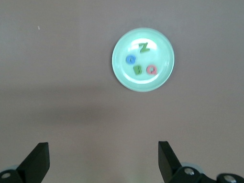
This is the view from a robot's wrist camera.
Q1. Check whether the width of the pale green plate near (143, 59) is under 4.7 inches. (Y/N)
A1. N

